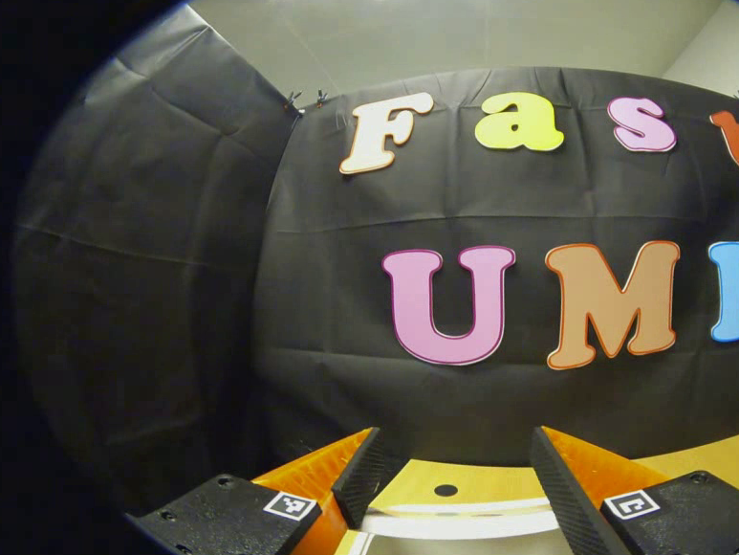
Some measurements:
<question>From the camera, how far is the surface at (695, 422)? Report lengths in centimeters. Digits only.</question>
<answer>31.1</answer>
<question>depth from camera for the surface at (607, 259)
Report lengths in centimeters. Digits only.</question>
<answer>45.9</answer>
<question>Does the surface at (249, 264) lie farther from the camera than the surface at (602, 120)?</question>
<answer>Yes.</answer>
